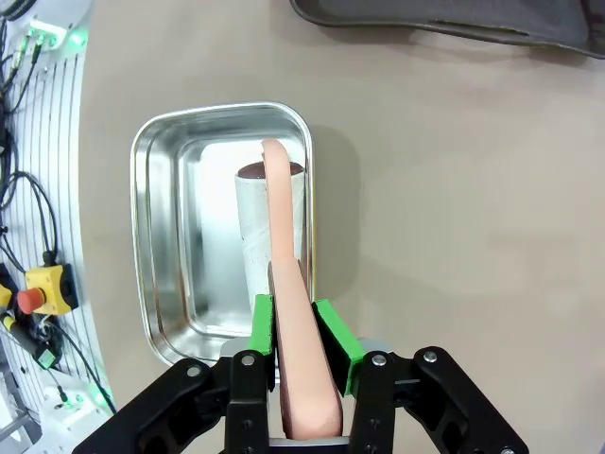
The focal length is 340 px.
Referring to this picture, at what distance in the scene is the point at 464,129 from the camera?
23.0 centimetres

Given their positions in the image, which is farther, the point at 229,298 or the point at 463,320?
the point at 229,298

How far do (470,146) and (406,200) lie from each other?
2.59 inches

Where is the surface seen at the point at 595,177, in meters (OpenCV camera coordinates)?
(0.247, -0.047, 0.213)

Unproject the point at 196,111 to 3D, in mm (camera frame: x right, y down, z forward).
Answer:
(-71, -79, 205)

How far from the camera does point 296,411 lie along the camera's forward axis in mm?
92

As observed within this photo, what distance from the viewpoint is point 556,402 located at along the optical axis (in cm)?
24.1

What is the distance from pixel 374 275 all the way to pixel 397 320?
0.041 metres

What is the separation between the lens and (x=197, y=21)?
0.253 metres

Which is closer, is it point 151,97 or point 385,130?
point 385,130

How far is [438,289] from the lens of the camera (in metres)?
0.249

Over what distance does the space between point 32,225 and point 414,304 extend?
639 mm

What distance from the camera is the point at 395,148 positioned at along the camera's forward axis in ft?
0.791

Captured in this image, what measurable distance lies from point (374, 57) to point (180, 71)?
16.4 cm

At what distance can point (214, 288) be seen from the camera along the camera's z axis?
0.277m

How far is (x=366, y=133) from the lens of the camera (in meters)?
0.243

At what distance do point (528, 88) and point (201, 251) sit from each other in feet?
0.990

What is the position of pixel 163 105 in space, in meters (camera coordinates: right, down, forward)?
(-0.124, -0.111, 0.267)

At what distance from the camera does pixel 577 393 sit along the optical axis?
236 mm

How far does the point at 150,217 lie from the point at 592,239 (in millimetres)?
364
